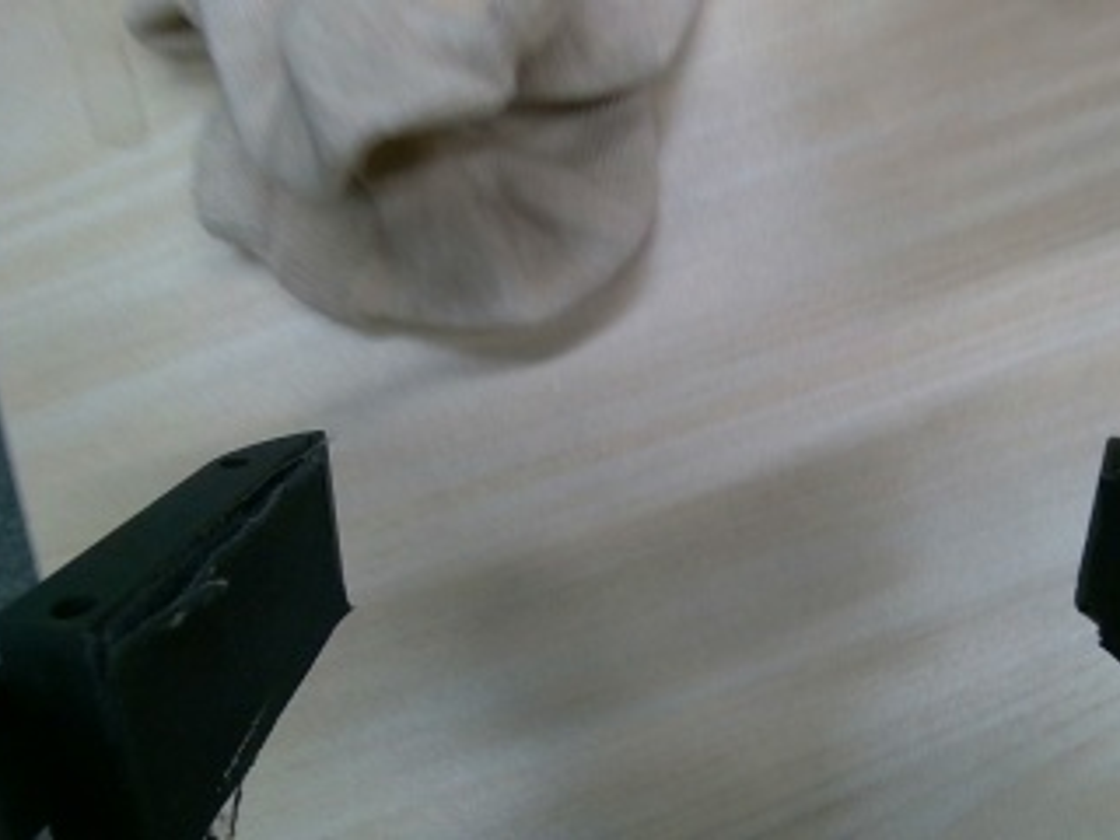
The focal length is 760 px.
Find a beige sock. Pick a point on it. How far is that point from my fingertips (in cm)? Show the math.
Where the fingertips would meet: at (705, 470), depth ≈ 11.4 cm
Beige sock: at (425, 155), depth ≈ 12.7 cm
Ahead = object depth − fingertip depth = 12.7 − 11.4 = 1.3 cm
Right of the fingertips ≈ -4.6 cm
Down from the fingertips ≈ -5.2 cm
Distance = √(ahead² + right² + down²) = √(1.3² + (-4.6)² + (-5.2)²) = 7.1 cm
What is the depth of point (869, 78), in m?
0.14
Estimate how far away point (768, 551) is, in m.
0.12
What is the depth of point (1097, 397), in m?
0.13
